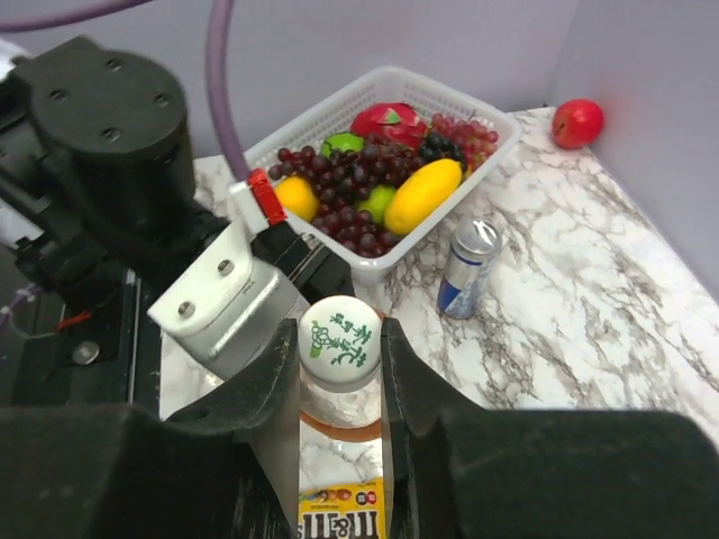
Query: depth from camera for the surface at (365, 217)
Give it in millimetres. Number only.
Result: 564
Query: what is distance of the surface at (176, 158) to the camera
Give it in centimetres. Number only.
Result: 19.1
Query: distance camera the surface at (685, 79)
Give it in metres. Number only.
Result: 0.562
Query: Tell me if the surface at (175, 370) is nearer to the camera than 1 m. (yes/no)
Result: yes
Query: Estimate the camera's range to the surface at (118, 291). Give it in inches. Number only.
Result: 22.5
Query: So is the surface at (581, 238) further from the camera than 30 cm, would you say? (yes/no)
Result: yes
